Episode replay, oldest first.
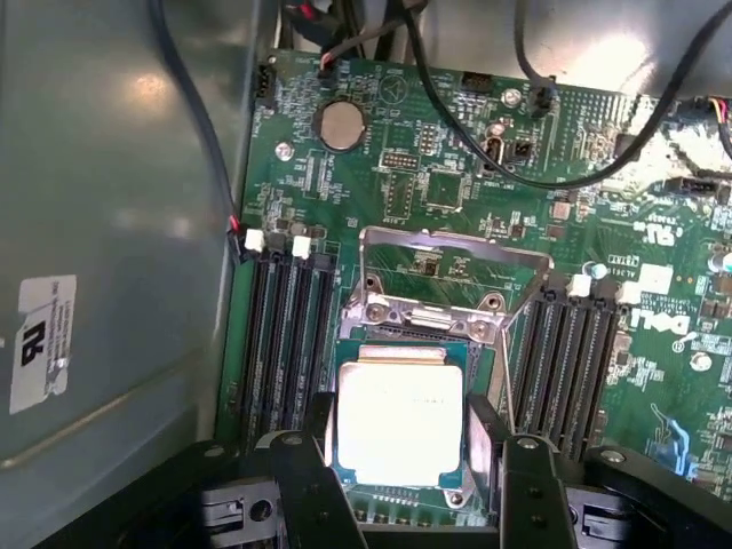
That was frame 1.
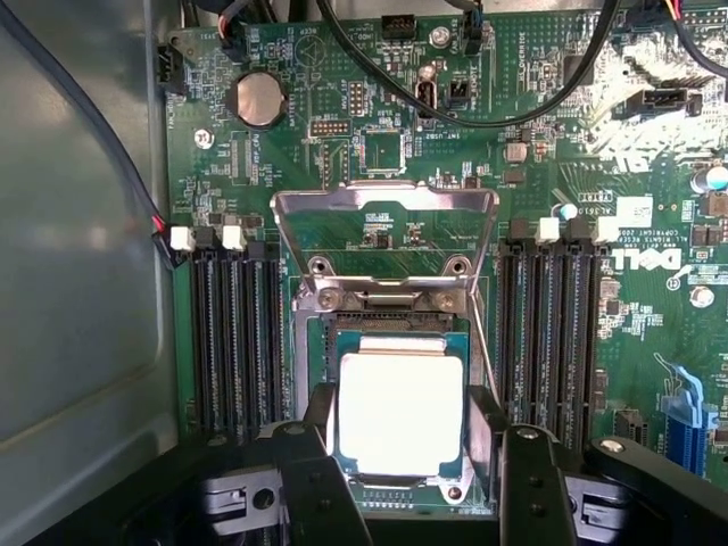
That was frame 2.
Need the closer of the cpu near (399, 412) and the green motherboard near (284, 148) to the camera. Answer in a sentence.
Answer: Of the cpu near (399, 412) and the green motherboard near (284, 148), the shallower in depth is the cpu.
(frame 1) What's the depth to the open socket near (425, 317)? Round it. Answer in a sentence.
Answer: From the lens, the open socket near (425, 317) is about 20 cm away.
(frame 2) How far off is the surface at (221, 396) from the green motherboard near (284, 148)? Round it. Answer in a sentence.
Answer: From the green motherboard near (284, 148) to the surface at (221, 396) it is 11 cm.
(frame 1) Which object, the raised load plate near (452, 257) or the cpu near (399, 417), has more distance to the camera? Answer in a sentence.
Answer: In terms of distance to the camera, between the raised load plate near (452, 257) and the cpu near (399, 417) the larger belongs to the raised load plate.
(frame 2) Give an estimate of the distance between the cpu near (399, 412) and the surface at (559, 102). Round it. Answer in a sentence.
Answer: The real-world distance between the cpu near (399, 412) and the surface at (559, 102) is approximately 12 cm.
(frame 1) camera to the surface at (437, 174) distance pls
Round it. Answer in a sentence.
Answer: The z-distance from the camera to the surface at (437, 174) is 20 cm.
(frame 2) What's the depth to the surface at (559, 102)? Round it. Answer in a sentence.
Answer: The camera sees the surface at (559, 102) at a depth of 16 cm.
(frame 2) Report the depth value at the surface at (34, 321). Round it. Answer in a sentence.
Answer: In camera coordinates, the surface at (34, 321) has a depth of 12 cm.
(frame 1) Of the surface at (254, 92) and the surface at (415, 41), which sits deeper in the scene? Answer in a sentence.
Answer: From the camera's viewpoint, the farther of the surface at (254, 92) and the surface at (415, 41) is the surface at (254, 92).
